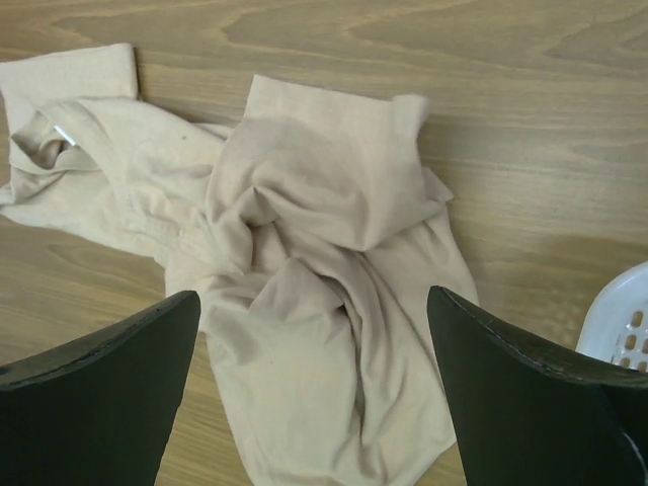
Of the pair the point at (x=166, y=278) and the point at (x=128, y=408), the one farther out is the point at (x=166, y=278).
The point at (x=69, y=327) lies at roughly 43.3 cm from the camera.
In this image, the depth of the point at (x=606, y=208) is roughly 25.1 cm.
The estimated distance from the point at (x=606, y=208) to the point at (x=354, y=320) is 18.9 cm.
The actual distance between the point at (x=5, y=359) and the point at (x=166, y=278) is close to 28.6 cm.
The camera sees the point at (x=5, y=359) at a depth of 47.9 cm.
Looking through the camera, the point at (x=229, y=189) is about 30.1 cm away.
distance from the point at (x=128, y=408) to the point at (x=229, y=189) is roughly 22.2 cm
